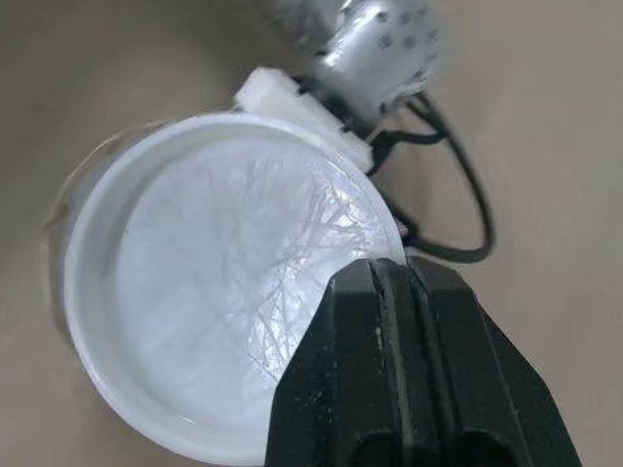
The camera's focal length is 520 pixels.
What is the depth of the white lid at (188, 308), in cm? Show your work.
Physical span ≈ 6.4 cm
Endpoints: (117, 410), (312, 134)
Apparent span = √((312 − 117)² + (410 − 134)²) = 338 px
Depth = focal length × physical span ÷ apparent span = 520 × 6.4 ÷ 338 = 9.8 cm
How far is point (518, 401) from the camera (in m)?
0.062
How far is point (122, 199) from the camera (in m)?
0.102
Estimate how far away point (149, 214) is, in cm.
10.5
